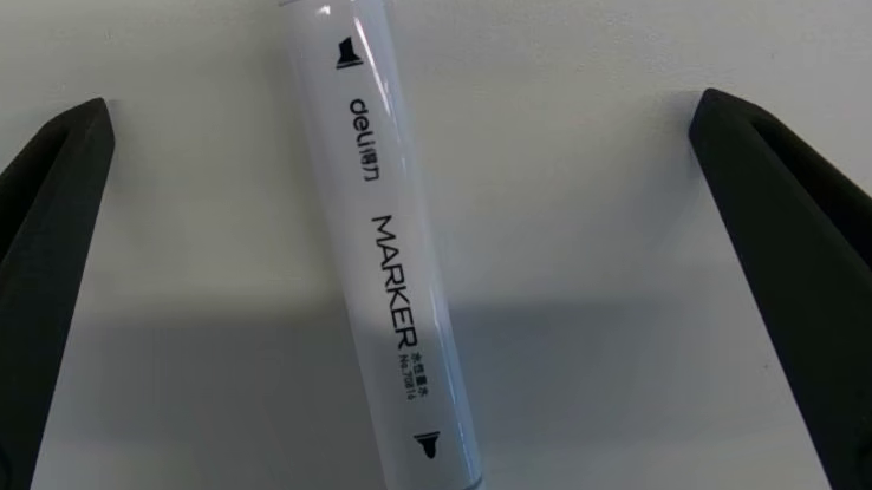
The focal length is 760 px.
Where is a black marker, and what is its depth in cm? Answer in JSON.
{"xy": [357, 174], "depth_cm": 11.3}
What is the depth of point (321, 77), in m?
0.112
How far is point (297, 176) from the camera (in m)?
0.129
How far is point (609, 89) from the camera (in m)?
0.127
